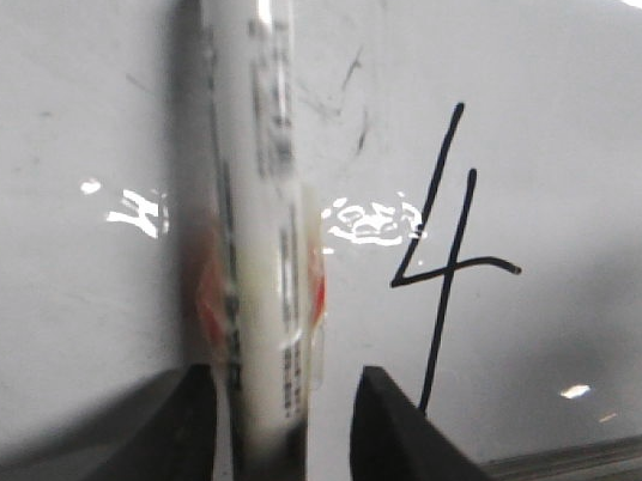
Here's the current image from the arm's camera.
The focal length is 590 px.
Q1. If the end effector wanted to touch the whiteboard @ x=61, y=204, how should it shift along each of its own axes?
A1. Left by 4.2 cm / up by 3.9 cm / forward by 1.0 cm.

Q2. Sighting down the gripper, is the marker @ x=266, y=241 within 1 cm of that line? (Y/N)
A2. N.

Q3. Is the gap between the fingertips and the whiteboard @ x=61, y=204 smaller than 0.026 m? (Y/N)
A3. N.

